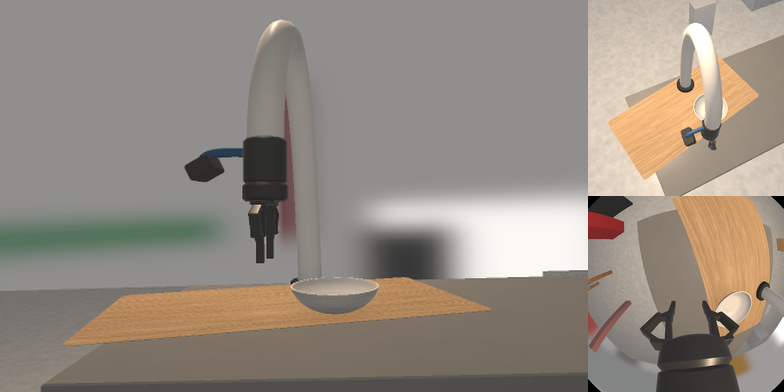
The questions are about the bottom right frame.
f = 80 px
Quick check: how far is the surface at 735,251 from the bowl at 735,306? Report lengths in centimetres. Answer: 20.7 centimetres
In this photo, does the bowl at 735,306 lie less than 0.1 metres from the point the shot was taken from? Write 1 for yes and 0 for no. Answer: 0
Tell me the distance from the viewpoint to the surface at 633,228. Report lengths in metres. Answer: 0.704 metres
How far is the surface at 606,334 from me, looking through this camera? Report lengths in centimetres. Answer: 57.0 centimetres
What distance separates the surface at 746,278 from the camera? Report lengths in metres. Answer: 0.234 metres
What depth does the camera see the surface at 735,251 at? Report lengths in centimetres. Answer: 19.5 centimetres
